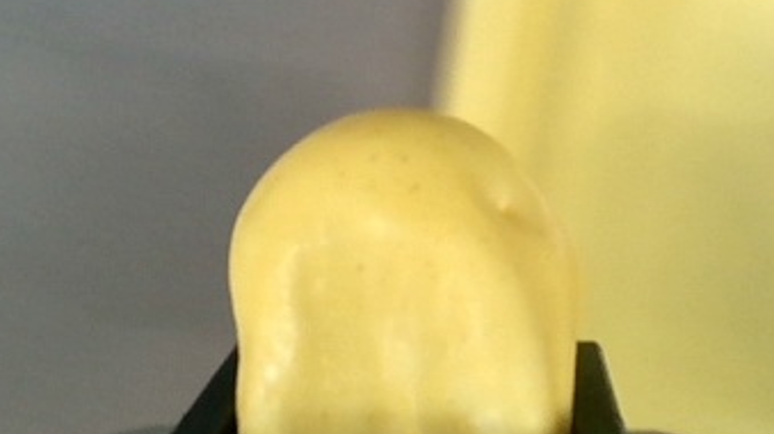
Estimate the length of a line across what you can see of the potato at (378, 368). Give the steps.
True size ≈ 4.7 cm
Edges: (240, 368), (571, 368)
Size in the image = 571 - 240 = 331 px
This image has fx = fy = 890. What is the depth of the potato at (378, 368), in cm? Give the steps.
Depth = focal length × true size / size in the image = 890 × 4.7 / 331 = 12.6 cm
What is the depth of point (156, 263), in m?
0.300
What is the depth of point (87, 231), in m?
0.303
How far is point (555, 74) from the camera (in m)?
0.269
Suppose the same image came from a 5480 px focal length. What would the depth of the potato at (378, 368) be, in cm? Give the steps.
Depth = focal length × true size / size in the image = 5480 × 4.7 / 331 = 77.8 cm
